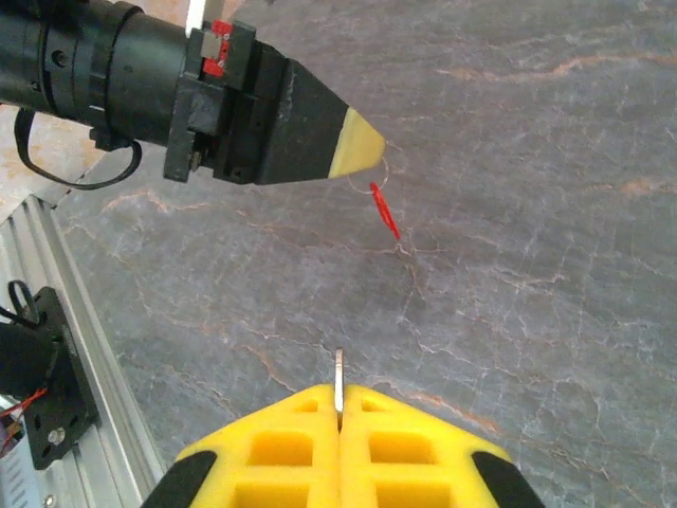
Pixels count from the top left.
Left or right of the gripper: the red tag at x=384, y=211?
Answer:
Right, I think.
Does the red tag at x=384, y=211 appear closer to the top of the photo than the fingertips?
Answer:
Yes.
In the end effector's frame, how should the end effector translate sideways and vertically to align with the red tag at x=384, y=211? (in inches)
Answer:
Go 1.2 inches right and 1.5 inches down.
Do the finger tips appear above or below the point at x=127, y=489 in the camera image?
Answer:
The finger tips appear above the point at x=127, y=489 in the camera image.
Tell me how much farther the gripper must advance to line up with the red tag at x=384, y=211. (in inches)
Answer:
9.0 inches along the approach axis.
